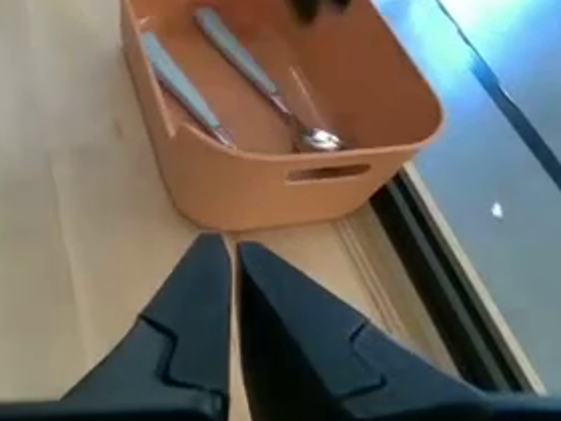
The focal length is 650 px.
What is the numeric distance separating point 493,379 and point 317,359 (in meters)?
0.295

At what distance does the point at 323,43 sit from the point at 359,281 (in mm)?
159

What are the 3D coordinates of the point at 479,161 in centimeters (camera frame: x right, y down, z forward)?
(52.7, -13.8, 184.7)

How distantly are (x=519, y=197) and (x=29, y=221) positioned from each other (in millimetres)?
1660

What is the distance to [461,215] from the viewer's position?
1693 mm

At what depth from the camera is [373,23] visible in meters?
0.384

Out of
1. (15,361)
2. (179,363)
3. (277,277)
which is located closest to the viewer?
(179,363)

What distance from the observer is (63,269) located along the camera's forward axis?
30.9 cm

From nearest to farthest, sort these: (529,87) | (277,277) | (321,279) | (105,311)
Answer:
(277,277) < (105,311) < (321,279) < (529,87)

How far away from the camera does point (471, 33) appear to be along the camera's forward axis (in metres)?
2.235

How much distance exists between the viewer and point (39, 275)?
30.2cm

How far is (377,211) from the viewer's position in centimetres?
39.6

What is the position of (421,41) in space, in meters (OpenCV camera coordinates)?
(0.442, -0.545, 2.126)

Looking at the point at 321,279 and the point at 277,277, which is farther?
the point at 321,279

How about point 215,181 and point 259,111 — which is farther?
point 259,111

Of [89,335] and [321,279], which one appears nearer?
[89,335]

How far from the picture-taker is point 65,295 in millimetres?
302

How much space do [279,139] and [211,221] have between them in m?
0.087

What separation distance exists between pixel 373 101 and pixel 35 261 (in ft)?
0.691

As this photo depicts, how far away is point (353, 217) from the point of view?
391mm

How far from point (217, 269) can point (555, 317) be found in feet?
5.373

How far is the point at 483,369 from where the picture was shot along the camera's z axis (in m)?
0.342

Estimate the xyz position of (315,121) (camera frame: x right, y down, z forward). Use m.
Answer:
(0.021, -0.058, 0.422)
